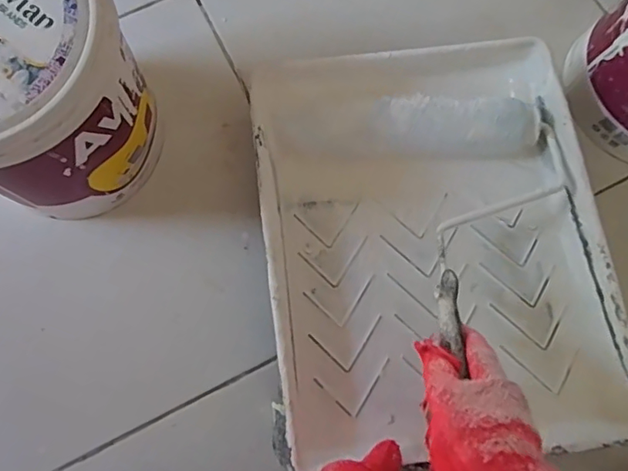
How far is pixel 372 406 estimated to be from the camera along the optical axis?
1.506ft

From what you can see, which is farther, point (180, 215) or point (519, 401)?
point (180, 215)

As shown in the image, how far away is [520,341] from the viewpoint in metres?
0.483

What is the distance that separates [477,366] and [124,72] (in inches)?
13.20

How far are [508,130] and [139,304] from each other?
38.2cm

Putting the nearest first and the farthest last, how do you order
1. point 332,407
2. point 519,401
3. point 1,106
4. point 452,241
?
point 1,106 → point 519,401 → point 332,407 → point 452,241

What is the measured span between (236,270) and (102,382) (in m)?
0.162

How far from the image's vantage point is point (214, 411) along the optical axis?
1.601ft

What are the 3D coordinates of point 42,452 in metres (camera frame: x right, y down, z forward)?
(-0.246, 0.193, 0.472)

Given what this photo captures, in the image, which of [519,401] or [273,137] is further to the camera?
[273,137]

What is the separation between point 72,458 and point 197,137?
0.320m

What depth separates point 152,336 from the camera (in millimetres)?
503

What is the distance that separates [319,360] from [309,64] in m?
0.262

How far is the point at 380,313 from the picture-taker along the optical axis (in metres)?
0.478

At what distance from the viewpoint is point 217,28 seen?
1.804 feet

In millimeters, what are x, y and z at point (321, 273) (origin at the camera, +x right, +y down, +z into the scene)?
(4, 32, 481)

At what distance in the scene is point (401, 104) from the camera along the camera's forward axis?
47.9 cm

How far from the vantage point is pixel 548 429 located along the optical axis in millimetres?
469

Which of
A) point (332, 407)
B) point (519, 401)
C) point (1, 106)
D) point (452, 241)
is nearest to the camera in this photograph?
point (1, 106)

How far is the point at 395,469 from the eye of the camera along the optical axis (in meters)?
0.408

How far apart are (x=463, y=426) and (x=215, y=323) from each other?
0.814 ft

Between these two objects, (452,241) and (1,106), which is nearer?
(1,106)

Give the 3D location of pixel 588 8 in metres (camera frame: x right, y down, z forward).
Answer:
(0.301, -0.254, 0.586)
